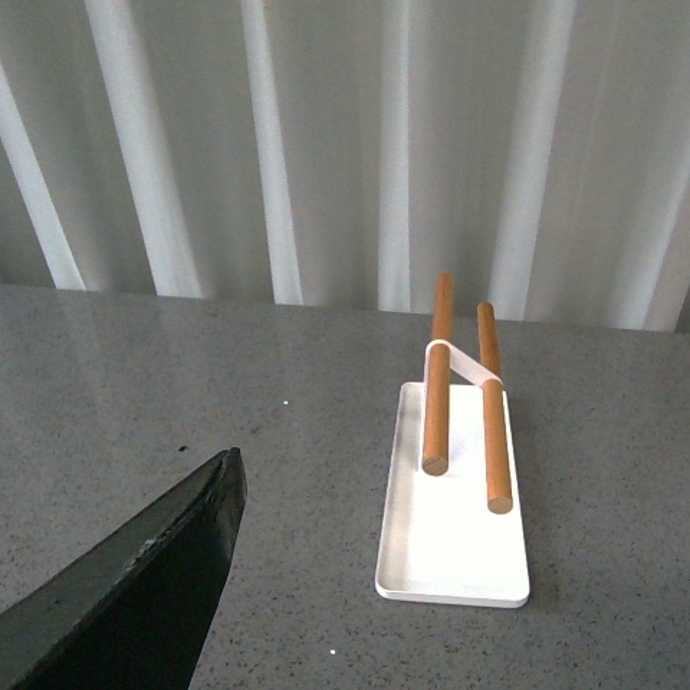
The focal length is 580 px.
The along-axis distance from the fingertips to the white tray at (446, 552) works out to 8.4 inches.
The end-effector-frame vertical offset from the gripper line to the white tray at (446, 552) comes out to 10.5 inches down.
